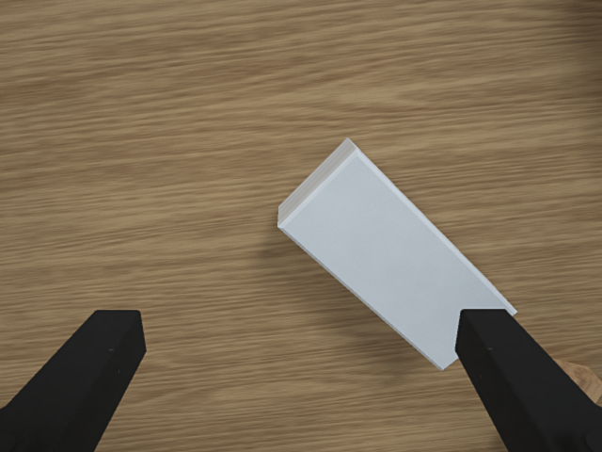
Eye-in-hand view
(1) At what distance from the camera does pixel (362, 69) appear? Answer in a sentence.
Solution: In this image, the depth of pixel (362, 69) is roughly 16.6 cm.
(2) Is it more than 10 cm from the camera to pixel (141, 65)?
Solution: yes
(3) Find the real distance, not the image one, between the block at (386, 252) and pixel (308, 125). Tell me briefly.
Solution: Straight-line distance, the block at (386, 252) to pixel (308, 125): 5.8 cm.
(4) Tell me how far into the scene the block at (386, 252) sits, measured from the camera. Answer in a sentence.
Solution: From the lens, the block at (386, 252) is about 16.3 cm away.
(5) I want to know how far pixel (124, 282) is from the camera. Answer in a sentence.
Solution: The z-distance from the camera to pixel (124, 282) is 19.4 cm.
